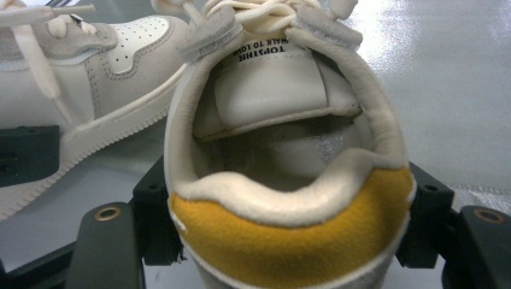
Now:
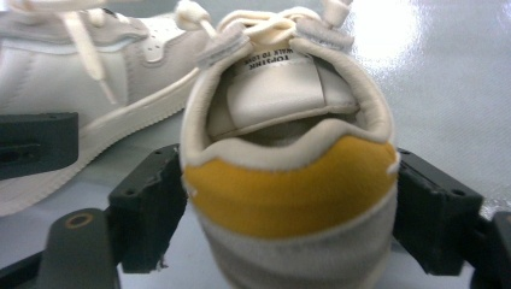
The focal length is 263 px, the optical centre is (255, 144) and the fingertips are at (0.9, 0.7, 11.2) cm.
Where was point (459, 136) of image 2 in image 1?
[441, 131]
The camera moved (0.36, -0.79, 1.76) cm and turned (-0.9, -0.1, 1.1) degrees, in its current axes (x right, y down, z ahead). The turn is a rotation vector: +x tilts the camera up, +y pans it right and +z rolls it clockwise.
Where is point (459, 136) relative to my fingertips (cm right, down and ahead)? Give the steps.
Same point in image 1: (441, 131)
Lens distortion: small
With the camera's turn undone = (441, 131) rotated by (0.9, 0.1, -1.1) degrees = (442, 123)
Disparity in x = 442 − 459 = -17 px
Pixels from centre = 442 − 255 = 187 px
Depth = (focal length × move right − pixels from centre × move ahead) ÷ disparity = (263 × 0.36 − 187 × 1.76) ÷ (-17) = (94.68 − 329.12) ÷ (-17) = -234.44 ÷ (-17) = 13.8 cm
Right of the camera ≈ 10.9 cm
Down from the camera ≈ -0.4 cm
From the fingertips = (right, down, depth) − fingertips = (10.9, -0.4, 13.8) − (0.9, 0.7, 11.2) = (10.0, -1.1, 2.6) cm
If I closed now, would that point be between the fingertips? no
